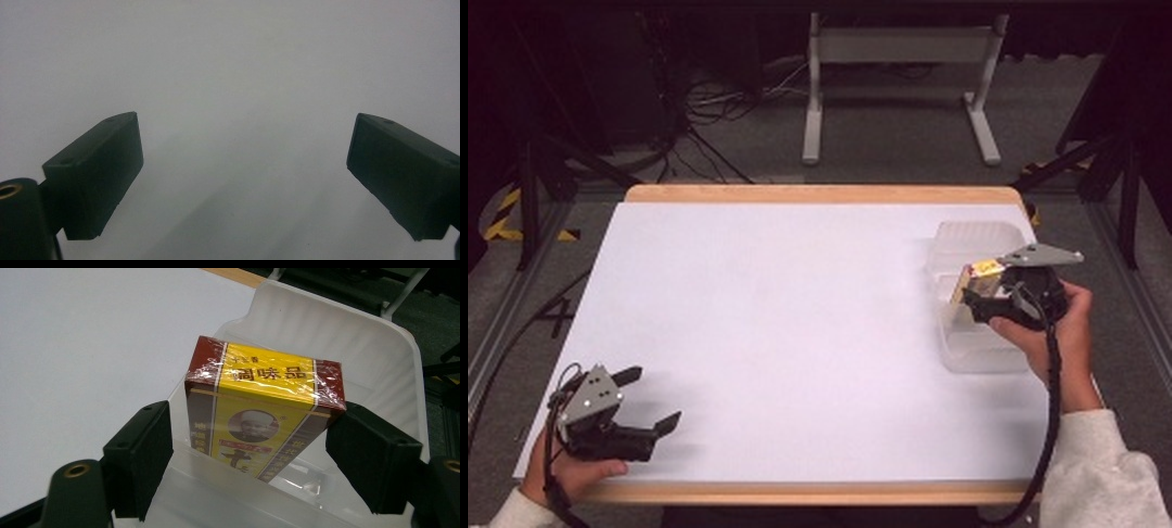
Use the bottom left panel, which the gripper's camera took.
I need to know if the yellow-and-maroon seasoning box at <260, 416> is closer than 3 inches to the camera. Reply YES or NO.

NO

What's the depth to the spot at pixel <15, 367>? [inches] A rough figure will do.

The depth is 9 inches.

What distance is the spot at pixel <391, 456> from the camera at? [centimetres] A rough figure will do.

Approximately 7 centimetres.

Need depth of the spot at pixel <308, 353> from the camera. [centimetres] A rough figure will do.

Around 22 centimetres.

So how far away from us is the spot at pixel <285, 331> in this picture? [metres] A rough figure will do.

Maybe 0.21 metres.

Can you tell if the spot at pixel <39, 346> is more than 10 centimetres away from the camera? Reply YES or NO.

YES

